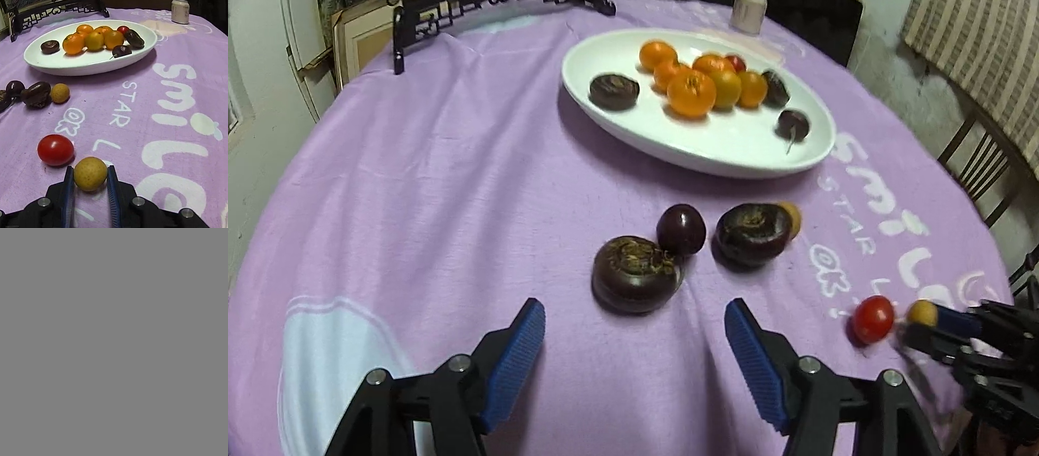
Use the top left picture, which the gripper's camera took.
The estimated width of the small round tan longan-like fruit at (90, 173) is 2.6 cm.
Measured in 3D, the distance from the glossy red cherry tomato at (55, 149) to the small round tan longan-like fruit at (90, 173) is 4.2 cm.
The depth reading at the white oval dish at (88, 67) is 19.7 cm.
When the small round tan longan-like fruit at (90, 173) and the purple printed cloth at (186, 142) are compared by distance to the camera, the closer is the small round tan longan-like fruit.
